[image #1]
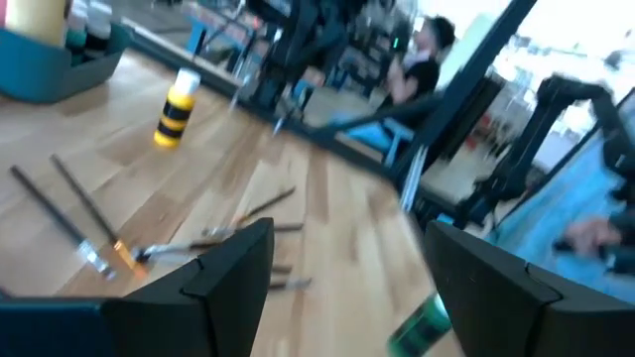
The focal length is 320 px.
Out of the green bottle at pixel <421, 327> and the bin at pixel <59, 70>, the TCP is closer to the green bottle.
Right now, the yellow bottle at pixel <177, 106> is 373 millimeters from the gripper tips.
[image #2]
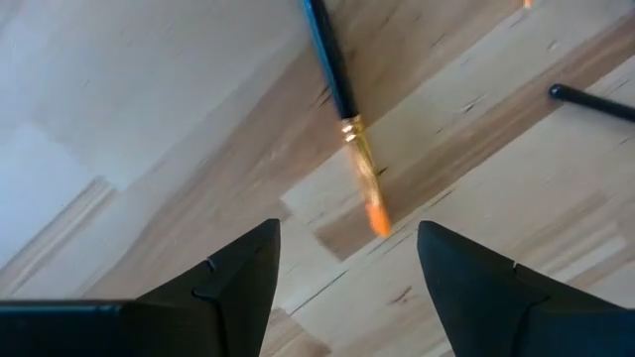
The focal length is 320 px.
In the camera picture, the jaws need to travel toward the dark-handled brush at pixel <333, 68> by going up.
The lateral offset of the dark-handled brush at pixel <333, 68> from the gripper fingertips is 5 millimeters to the left.
